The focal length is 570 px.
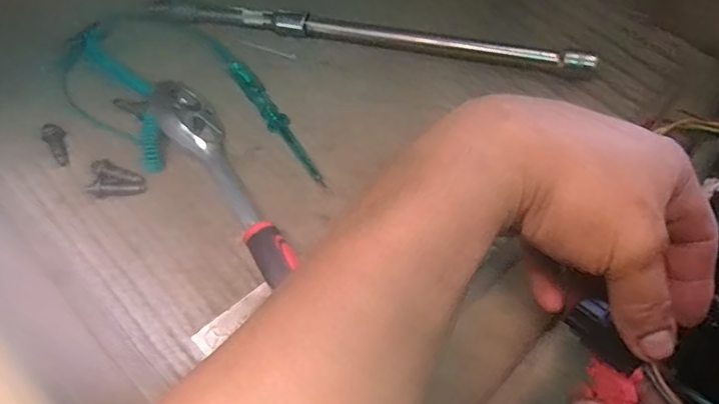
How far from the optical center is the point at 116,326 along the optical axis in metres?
0.343

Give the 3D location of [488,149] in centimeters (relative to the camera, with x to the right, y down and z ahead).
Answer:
(4.5, -1.8, 20.0)

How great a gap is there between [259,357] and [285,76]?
1.088ft

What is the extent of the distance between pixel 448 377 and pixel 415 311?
200 millimetres

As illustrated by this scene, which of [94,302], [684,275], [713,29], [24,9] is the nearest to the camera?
[684,275]

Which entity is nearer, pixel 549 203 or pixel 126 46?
pixel 549 203

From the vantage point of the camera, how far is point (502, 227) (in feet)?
0.683

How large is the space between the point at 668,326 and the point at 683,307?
0.139ft

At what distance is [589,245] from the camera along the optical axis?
21.2 cm

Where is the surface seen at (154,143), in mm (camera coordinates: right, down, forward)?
(-150, -43, 419)

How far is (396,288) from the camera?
184mm

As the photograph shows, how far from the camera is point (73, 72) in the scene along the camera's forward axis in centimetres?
48.8

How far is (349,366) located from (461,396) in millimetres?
213

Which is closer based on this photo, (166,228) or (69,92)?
(166,228)

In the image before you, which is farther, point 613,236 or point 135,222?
point 135,222

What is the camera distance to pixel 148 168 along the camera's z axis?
0.421 metres

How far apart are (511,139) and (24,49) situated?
608 mm

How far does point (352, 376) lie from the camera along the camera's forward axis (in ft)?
0.573

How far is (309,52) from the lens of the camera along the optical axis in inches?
19.41

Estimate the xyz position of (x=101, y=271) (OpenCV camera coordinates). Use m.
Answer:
(-0.168, 0.045, 0.373)

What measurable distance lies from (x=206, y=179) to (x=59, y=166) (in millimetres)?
116

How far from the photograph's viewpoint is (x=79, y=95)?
0.484 m

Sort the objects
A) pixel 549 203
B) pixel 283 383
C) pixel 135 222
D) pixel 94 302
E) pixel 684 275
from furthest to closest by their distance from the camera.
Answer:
pixel 135 222 > pixel 94 302 > pixel 684 275 > pixel 549 203 > pixel 283 383
